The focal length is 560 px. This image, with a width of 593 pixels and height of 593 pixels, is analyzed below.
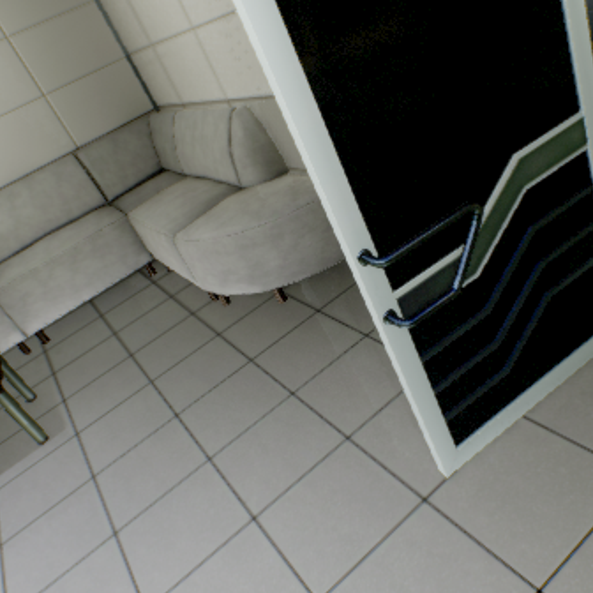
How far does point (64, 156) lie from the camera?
5.32 meters

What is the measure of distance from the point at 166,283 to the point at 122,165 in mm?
1308

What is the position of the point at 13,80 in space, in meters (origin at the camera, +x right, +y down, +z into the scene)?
(-2.37, -1.82, 5.00)

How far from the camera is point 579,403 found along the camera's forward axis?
2037 millimetres

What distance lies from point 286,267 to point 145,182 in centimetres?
256

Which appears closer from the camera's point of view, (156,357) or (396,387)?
(396,387)

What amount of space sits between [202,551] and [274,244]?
5.68ft

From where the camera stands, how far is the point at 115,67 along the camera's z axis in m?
5.33

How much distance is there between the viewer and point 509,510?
182cm

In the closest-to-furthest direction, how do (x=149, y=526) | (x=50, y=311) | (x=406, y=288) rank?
(x=406, y=288)
(x=149, y=526)
(x=50, y=311)

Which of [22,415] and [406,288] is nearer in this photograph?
[406,288]

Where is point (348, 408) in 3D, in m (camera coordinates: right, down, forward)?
(0.25, 0.52, 2.57)

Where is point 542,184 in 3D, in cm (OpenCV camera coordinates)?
(82, -37, 182)

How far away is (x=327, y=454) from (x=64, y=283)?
10.3 ft

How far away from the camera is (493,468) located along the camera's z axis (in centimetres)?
198

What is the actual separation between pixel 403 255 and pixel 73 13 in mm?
4791

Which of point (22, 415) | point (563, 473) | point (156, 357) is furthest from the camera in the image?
point (156, 357)

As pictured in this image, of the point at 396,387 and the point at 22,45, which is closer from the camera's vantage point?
the point at 396,387

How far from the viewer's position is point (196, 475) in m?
2.65

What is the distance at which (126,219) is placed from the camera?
15.9 ft

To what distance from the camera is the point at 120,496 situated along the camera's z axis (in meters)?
2.76

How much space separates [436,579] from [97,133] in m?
4.93

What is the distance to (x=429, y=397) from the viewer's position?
73.2 inches
